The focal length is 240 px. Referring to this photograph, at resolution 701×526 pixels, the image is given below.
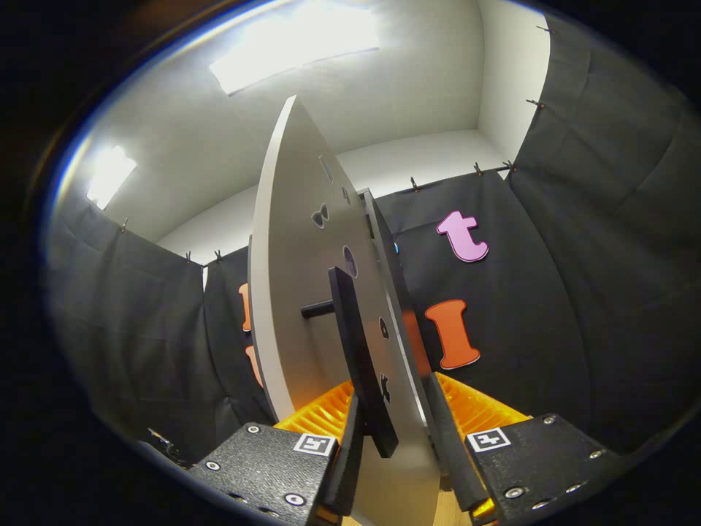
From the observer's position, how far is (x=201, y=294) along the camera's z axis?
801 mm

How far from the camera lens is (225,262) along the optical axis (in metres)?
0.850

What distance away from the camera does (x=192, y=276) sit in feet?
2.712

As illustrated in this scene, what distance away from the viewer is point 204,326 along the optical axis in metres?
0.747

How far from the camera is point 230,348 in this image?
701mm

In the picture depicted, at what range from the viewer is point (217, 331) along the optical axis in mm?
731
